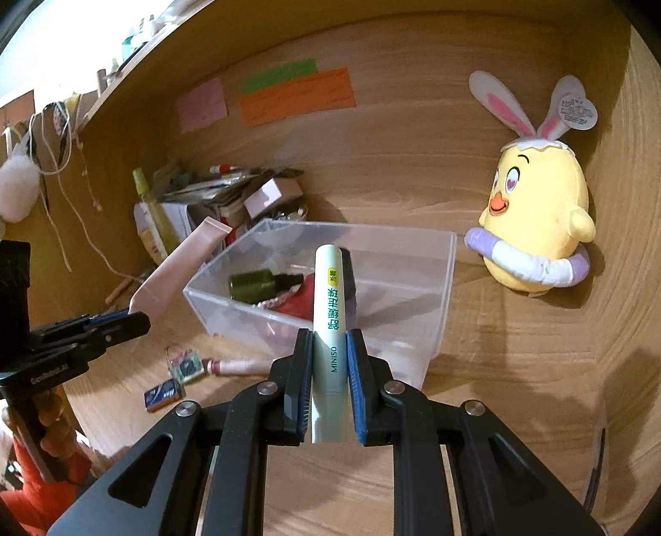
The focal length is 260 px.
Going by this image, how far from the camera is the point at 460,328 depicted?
0.244 meters

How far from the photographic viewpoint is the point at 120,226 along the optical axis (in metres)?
0.425

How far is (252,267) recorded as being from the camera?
34.9 cm

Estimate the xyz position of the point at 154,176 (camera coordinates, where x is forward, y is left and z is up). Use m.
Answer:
(0.419, 0.353, 0.186)

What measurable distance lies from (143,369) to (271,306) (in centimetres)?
19.9

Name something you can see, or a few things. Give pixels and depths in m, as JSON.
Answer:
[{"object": "blue packet", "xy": [163, 393], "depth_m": 0.218}, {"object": "pale green MINISO tube", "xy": [328, 297], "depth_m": 0.127}, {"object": "pink lip balm", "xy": [236, 367], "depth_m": 0.238}, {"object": "dark green bottle", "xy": [254, 284], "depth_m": 0.298}, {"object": "yellow plush chick", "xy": [539, 220], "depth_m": 0.188}, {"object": "pink tube", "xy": [178, 263], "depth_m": 0.198}]

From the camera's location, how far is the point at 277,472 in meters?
0.155

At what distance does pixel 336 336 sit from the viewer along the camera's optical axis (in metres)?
0.114

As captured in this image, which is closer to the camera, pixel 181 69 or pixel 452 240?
pixel 452 240

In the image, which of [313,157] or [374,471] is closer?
[374,471]

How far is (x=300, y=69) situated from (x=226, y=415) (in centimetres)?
43.3

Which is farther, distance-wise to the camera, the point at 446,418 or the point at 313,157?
the point at 313,157

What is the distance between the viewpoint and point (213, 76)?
1.182 ft

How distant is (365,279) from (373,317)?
69mm

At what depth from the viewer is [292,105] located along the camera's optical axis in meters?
0.361

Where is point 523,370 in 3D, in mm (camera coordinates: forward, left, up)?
(181, -180, -94)

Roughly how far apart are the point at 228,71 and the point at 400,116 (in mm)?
317

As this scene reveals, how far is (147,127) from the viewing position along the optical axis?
438 millimetres
